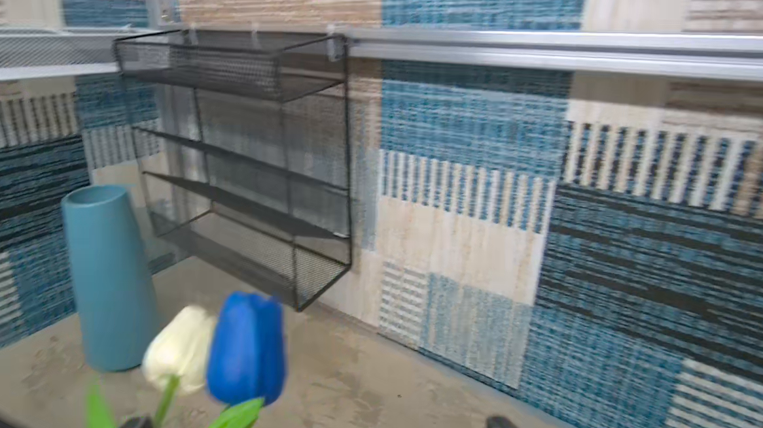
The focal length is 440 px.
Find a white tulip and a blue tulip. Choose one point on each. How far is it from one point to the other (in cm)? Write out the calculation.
White tulip: pixel (178, 350), depth ≈ 23.4 cm
Blue tulip: pixel (248, 344), depth ≈ 17.7 cm
Difference across the image ≈ 5.0 cm
Depth difference = 23.4 - 17.7 = 5.7 cm
Distance = √(difference across the image² + depth difference²) = √(5.0² + 5.7²) = 7.6 cm
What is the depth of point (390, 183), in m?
0.598
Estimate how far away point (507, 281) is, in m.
0.532
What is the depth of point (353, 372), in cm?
57.1
